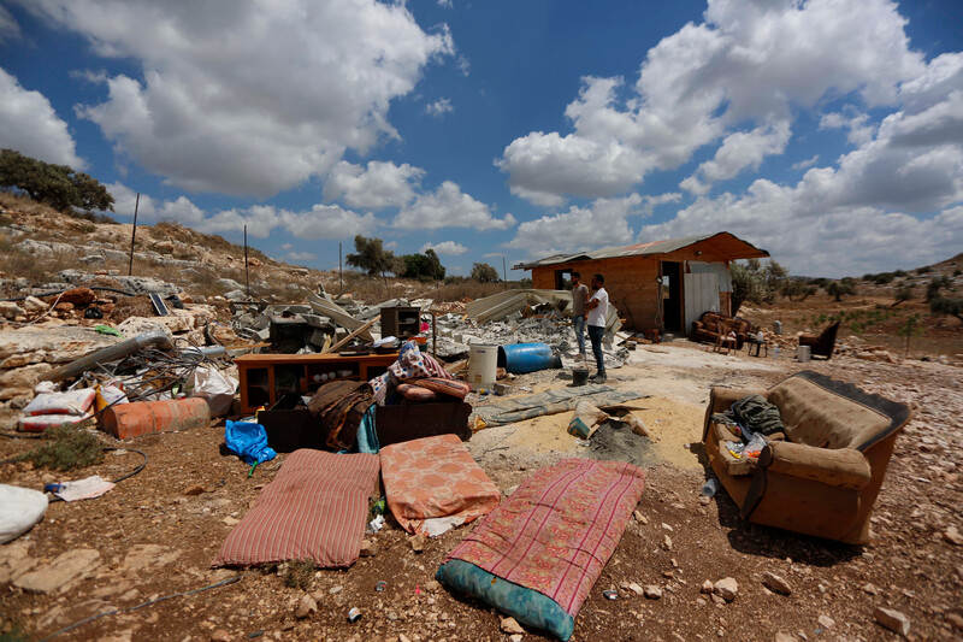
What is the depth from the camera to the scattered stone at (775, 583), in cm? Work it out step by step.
Opposite edges: (762, 577), (792, 591)
Real size across the line of sight ≈ 18.2 cm
Size in pixels = √((792 − 762)² + (591 − 577)²) = 33 px
Focal length ≈ 400 px
Depth = focal length × real size / size in pixels = 400 × 18.2 / 33 = 220.6 cm
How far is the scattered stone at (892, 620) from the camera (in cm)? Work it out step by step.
Opposite edges: (873, 610), (910, 629)
Real size across the line of sight ≈ 19.5 cm
Size in pixels = √((910 − 873)² + (629 − 610)²) = 42 px
Depth = focal length × real size / size in pixels = 400 × 19.5 / 42 = 185.7 cm
